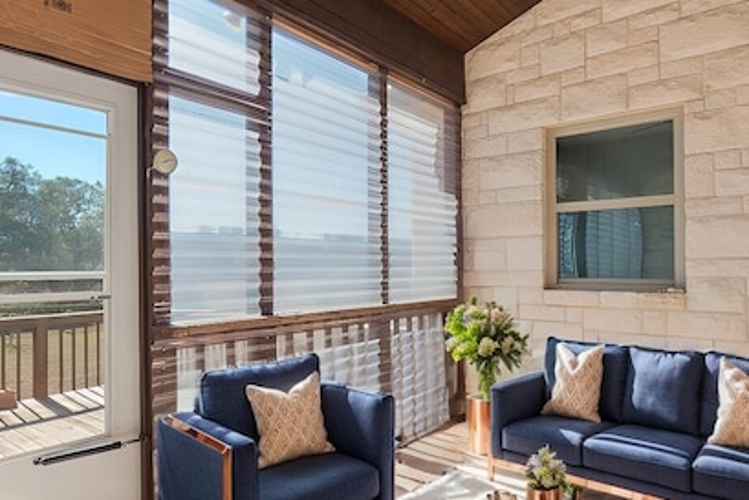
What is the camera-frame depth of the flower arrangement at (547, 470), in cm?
197.8
